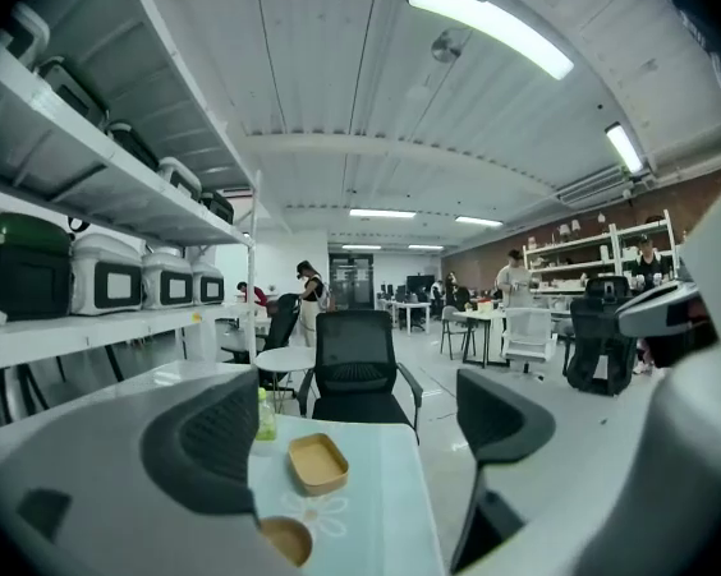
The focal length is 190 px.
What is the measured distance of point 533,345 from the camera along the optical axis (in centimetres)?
147.0

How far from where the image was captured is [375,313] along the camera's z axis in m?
1.237

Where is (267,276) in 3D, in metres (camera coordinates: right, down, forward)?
(-2.304, -0.276, 4.502)

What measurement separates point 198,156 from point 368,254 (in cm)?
425.6

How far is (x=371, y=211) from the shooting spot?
3133 millimetres

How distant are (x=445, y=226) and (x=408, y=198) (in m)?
1.746

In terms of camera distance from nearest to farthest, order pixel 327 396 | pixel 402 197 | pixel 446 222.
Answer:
pixel 327 396
pixel 402 197
pixel 446 222

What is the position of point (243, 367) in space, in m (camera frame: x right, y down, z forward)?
(-0.758, 0.523, 1.095)

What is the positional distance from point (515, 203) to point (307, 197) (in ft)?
14.096

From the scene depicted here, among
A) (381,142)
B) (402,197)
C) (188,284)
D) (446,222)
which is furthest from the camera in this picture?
(446,222)

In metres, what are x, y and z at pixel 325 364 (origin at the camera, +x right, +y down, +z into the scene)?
(-0.206, 0.454, 1.085)

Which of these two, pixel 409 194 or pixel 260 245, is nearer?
pixel 409 194

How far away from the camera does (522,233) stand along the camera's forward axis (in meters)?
3.886

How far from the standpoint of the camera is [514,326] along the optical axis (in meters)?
1.648

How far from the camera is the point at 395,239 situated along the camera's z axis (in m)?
4.930

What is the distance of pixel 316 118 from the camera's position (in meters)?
1.565

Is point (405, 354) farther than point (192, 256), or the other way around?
point (405, 354)

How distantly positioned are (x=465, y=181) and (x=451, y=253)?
275.4 centimetres

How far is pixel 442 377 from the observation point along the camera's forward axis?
2152mm

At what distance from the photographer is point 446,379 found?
2070mm

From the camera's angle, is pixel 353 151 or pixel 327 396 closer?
pixel 327 396

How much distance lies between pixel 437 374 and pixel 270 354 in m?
1.995

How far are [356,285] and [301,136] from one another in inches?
138.25
